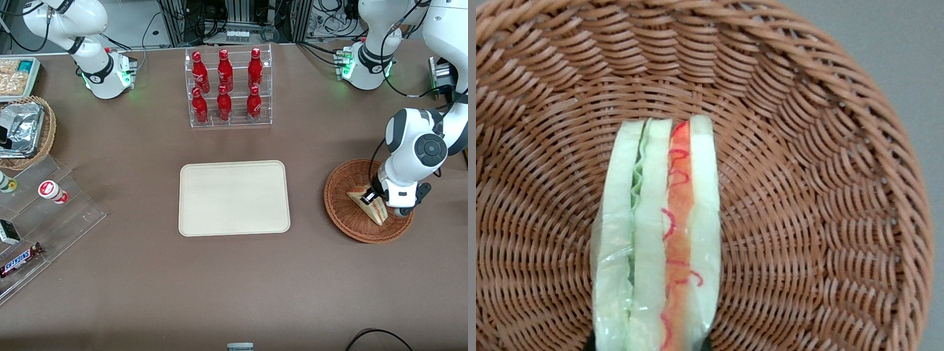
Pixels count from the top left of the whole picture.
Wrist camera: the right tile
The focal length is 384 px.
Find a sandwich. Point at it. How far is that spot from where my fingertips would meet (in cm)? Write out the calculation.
Where the fingertips would meet: pixel (652, 346), depth: about 16.3 cm
Sandwich: pixel (659, 268), depth: about 14.6 cm
Forward = object depth - fingertip depth = 14.6 - 16.3 = -1.7 cm
Right of the fingertips: about 0.4 cm
Down from the fingertips: about -3.5 cm
Distance = sqrt(forward^2 + right^2 + down^2) = sqrt((-1.7)^2 + 0.4^2 + (-3.5)^2) = 3.9 cm
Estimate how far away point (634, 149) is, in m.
0.165
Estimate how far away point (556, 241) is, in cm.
23.5
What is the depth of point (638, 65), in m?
0.208
